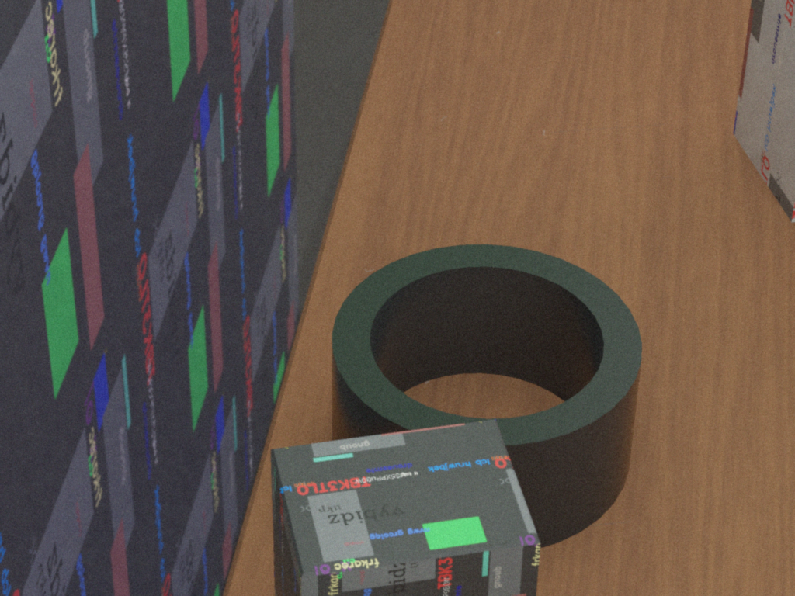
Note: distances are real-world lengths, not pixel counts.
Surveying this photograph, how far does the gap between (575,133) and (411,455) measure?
292mm

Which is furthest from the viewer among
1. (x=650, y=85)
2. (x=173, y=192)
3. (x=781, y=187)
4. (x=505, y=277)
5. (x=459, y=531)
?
(x=173, y=192)

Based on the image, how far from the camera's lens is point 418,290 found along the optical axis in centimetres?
73.7

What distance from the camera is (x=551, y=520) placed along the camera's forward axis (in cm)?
69.8

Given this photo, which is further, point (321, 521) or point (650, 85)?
point (650, 85)

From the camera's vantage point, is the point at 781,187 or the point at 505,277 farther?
the point at 781,187

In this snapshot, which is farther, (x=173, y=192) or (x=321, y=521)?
(x=173, y=192)

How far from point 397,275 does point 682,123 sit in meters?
0.204

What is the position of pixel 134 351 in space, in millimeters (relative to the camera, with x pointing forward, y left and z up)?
(1496, 179, -37)

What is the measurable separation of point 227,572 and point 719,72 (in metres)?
1.135

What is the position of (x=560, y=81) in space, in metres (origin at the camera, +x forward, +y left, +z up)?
(0.914, -0.068, 0.090)

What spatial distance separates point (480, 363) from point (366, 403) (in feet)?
0.299

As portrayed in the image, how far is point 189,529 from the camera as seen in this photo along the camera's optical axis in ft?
5.789

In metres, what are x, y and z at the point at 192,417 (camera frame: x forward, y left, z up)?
(1.729, 0.161, -0.094)

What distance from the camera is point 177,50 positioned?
153.3 centimetres

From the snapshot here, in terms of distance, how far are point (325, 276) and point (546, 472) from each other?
16.0cm

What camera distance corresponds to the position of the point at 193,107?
1609 mm

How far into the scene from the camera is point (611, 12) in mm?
957

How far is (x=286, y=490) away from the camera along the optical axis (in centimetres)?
61.2

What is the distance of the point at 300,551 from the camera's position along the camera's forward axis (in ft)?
1.949

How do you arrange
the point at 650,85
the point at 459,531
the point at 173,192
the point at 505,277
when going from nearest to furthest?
the point at 459,531 < the point at 505,277 < the point at 650,85 < the point at 173,192

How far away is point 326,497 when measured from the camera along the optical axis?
2.002 feet

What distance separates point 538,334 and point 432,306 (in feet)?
0.124
